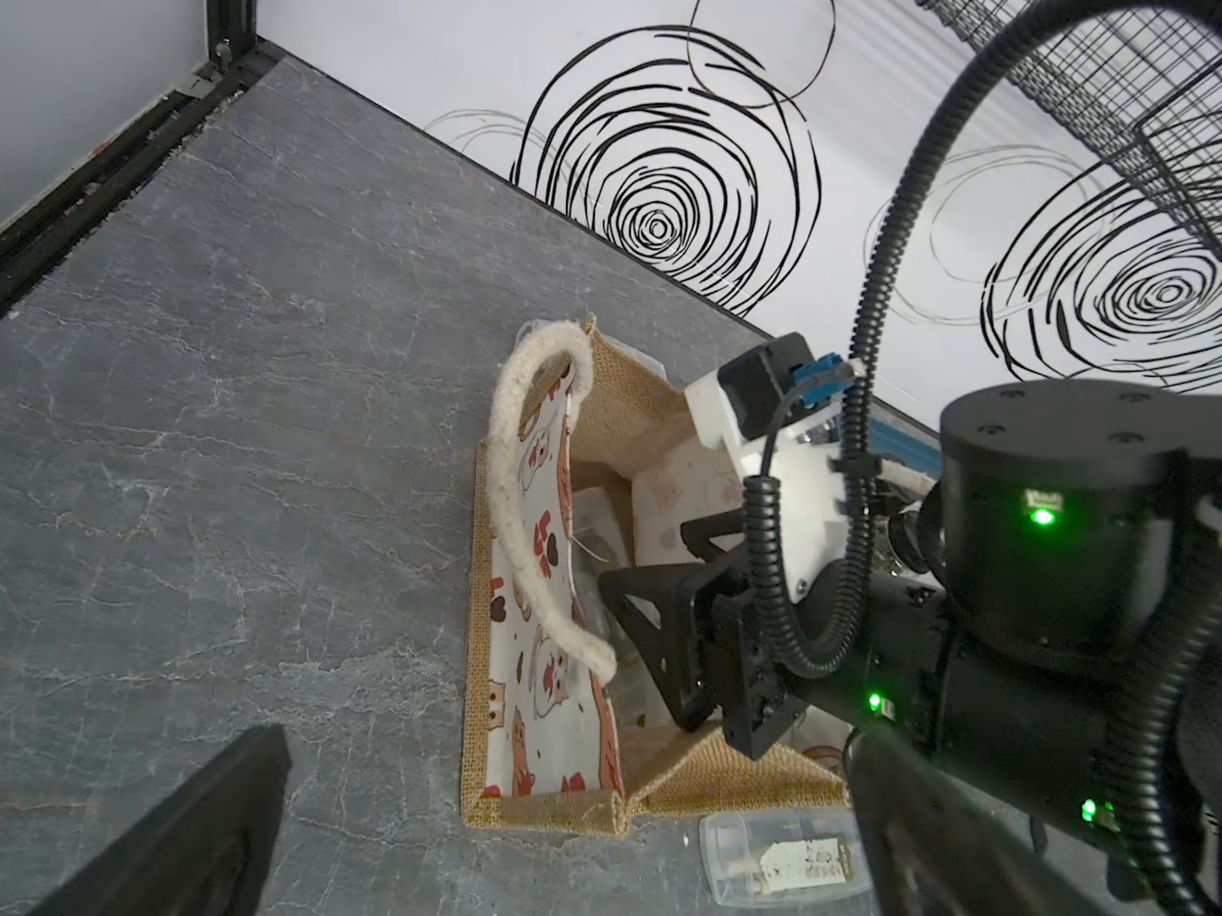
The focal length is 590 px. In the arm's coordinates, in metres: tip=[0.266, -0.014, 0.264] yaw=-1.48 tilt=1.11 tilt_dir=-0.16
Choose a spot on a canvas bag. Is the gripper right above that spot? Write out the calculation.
Canvas bag: at (560, 771)
Where the gripper would land: (334, 800)
Offset right in the picture ≈ 0.079 m
Offset up in the picture ≈ 0.009 m
Picture right, in the arm's axes = (cos(yaw), sin(yaw)) = (cos(-1.48), sin(-1.48)) = (0.091, -0.996)
Picture up, in the arm's axes = (-sin(yaw), cos(yaw)) = (0.996, 0.091)
Move = offset right · picture right + offset up · picture up = 0.079 · (0.091, -0.996) + 0.009 · (0.996, 0.091) = (0.016, -0.078) m
Goal = tip + move = (0.266, -0.014) + (0.016, -0.078) = (0.282, -0.092) m
Distance to move = √(0.016² + (-0.078)²) = 0.080 m
Lined up (within 0.02 m)? 0.080 ≥ 0.02, so no
